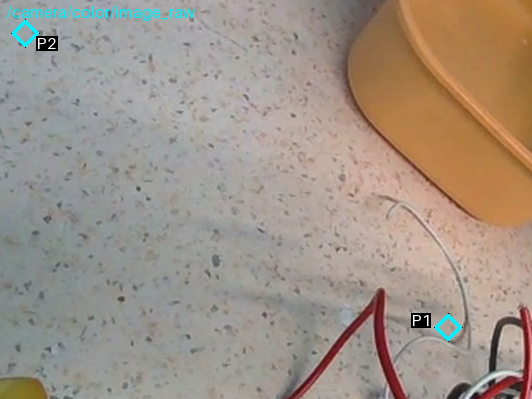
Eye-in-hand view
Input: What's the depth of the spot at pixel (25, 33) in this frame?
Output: 11 in.
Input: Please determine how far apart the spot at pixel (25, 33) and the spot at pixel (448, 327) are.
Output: 9 in.
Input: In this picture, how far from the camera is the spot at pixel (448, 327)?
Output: 12 in.
